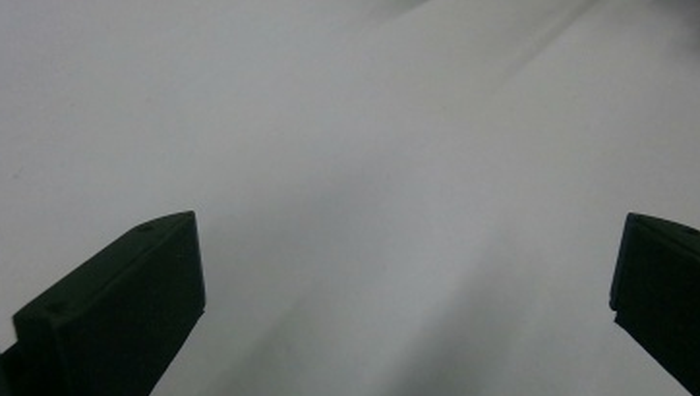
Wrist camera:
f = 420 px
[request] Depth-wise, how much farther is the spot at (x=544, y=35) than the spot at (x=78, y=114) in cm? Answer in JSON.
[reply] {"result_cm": 7.5}
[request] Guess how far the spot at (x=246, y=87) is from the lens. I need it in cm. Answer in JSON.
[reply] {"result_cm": 18.6}
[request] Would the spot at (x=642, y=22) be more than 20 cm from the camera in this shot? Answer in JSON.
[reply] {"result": true}
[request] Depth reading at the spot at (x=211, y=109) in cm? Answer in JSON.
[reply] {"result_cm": 17.6}
